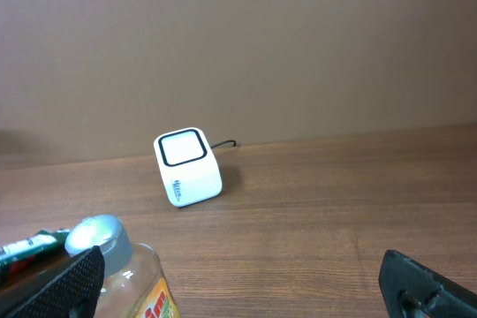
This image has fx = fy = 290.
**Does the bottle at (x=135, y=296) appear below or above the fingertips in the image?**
Below.

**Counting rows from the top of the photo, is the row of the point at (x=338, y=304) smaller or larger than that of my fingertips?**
Larger.

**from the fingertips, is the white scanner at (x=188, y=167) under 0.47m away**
Yes.

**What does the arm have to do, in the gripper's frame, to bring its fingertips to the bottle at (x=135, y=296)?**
0.063m left, 0.074m down, 0.048m forward.

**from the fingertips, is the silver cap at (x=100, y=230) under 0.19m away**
Yes.

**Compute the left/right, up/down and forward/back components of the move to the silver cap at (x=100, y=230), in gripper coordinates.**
0.079m left, 0.032m down, 0.056m forward.

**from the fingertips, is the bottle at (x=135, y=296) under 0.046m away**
No.

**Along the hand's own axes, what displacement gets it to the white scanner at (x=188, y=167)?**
0.086m left, 0.129m down, 0.332m forward.

